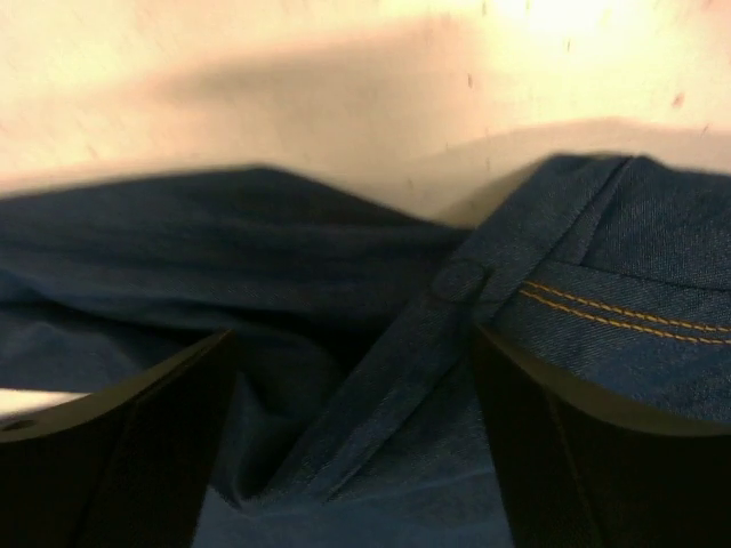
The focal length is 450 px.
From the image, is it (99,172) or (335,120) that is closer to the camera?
(335,120)

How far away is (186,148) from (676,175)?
0.612 ft

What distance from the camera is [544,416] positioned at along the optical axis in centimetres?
8.7

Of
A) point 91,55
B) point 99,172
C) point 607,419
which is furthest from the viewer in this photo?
point 99,172

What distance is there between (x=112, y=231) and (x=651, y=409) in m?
0.205

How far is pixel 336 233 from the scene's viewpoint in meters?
0.184

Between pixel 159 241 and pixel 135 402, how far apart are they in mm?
125

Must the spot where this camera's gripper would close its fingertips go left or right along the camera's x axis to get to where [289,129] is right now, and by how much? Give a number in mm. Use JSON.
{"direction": "left", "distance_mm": 26}

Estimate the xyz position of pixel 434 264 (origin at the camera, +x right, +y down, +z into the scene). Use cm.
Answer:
(2.7, -0.6, 18.4)

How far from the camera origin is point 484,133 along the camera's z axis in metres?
0.168

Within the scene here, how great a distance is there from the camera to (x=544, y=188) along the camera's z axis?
15.9 cm

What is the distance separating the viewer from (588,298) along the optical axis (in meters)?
0.150

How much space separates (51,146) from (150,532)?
17.6 centimetres

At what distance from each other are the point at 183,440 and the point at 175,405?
10mm

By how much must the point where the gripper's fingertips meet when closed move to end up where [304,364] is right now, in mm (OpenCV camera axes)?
(-21, 17, 39)

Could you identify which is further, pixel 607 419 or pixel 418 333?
pixel 418 333

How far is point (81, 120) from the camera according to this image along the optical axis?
0.185m

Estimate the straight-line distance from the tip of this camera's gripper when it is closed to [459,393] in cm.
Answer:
4.4

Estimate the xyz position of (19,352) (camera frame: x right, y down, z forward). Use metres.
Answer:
(-0.174, 0.037, 0.223)

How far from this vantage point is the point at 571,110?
160 mm

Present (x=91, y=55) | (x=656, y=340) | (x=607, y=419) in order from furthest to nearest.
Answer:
(x=91, y=55)
(x=656, y=340)
(x=607, y=419)

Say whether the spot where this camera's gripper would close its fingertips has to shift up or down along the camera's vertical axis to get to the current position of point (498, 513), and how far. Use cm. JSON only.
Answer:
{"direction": "down", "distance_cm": 10.1}

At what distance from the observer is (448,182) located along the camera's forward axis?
179 millimetres

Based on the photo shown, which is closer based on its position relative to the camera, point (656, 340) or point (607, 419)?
point (607, 419)

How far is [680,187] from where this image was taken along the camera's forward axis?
0.153 metres

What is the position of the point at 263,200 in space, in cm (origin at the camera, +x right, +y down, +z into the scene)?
(-4.4, -3.3, 19.0)

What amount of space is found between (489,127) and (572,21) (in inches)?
1.64
